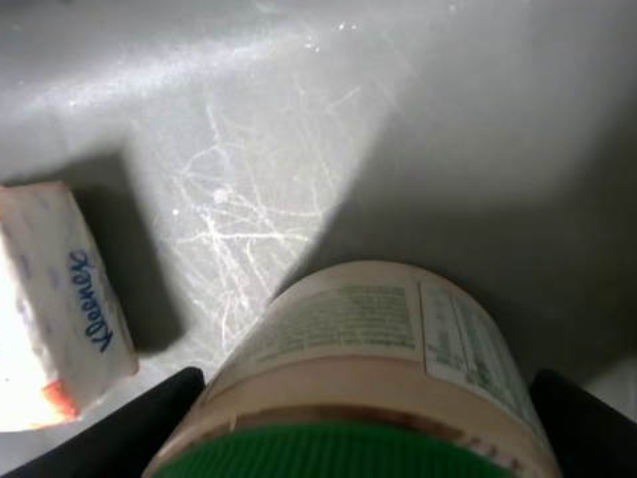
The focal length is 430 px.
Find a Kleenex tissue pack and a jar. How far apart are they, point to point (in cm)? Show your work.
Kleenex tissue pack: at (17, 306), depth ≈ 8.7 cm
Jar: at (362, 331), depth ≈ 7.2 cm
Gap across the image ≈ 7.0 cm
Depth gap = 8.7 - 7.2 = 1.5 cm
Distance = sqrt(gap across the image^2 + depth gap^2) = sqrt(7.0^2 + 1.5^2) = 7.2 cm
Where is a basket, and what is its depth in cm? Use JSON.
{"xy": [536, 120], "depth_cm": 9.7}
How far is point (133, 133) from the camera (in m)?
0.106
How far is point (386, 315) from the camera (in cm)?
7.8
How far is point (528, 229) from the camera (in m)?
0.103
